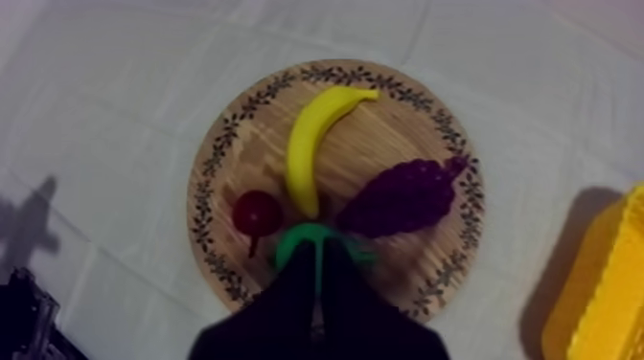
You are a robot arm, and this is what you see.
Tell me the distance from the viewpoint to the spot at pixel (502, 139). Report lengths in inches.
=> Roughly 15.0 inches.
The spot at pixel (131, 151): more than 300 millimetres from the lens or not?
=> Yep.
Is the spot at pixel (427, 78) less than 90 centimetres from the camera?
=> Yep.
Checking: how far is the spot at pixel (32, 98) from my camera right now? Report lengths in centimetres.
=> About 45.6 centimetres from the camera.
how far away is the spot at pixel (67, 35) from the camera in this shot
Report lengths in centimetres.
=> About 48.2 centimetres from the camera.
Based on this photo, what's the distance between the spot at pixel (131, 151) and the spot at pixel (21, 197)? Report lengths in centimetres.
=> I get 22.3 centimetres.
